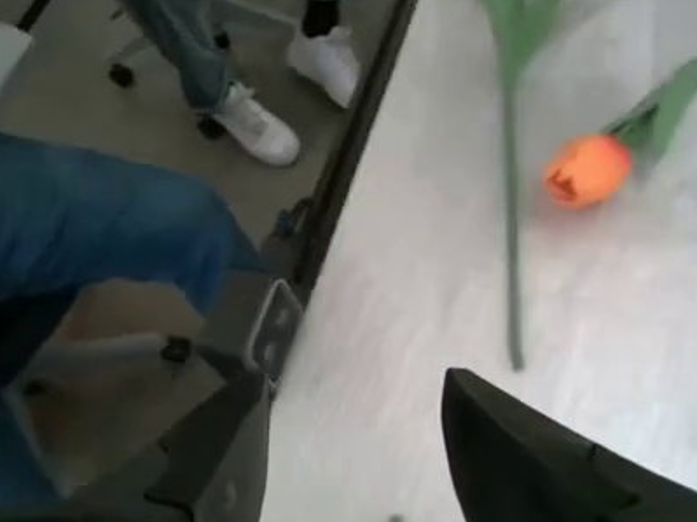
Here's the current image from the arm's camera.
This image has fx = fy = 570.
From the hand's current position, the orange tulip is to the right.
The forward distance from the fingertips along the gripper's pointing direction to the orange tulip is 17.5 cm.
